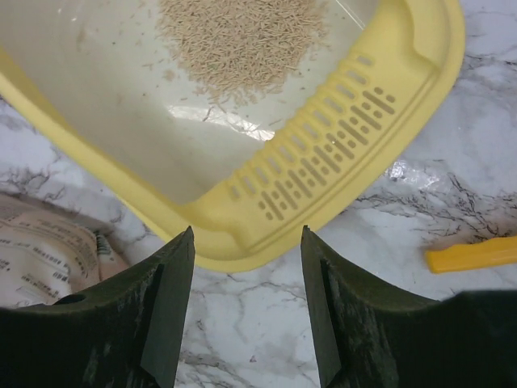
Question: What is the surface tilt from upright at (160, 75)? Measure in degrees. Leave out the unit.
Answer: 90

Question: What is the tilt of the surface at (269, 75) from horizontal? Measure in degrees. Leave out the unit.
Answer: 8

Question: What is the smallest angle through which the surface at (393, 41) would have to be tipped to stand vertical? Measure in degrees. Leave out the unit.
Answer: 66

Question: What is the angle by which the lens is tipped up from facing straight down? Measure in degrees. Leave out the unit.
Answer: 11

